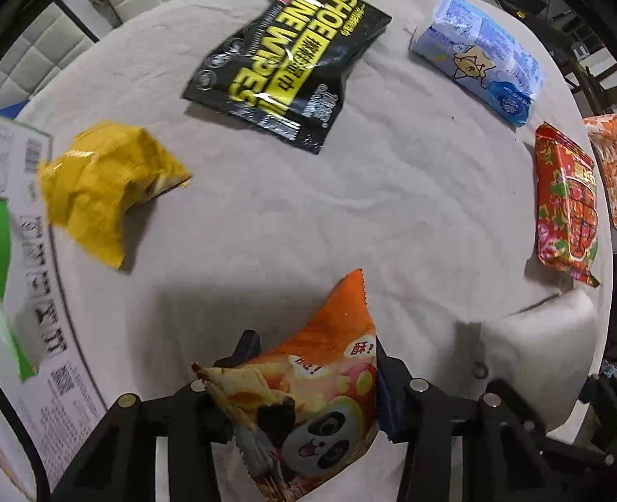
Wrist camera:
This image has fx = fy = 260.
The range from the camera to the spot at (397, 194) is 12.2cm.
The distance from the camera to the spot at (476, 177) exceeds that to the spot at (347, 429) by 5.3cm.
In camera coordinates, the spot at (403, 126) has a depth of 12.1cm.
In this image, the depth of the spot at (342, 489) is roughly 11.7cm.
